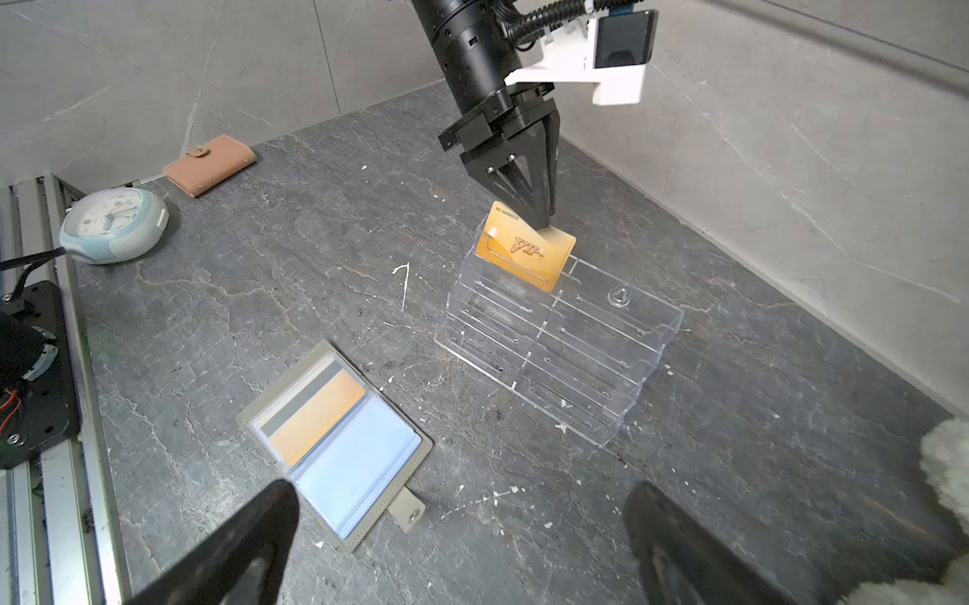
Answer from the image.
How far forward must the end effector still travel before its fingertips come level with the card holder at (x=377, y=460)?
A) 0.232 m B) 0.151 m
B
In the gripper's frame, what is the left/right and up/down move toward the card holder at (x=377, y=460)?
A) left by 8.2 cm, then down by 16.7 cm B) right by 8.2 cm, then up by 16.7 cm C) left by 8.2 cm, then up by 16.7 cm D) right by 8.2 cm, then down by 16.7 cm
A
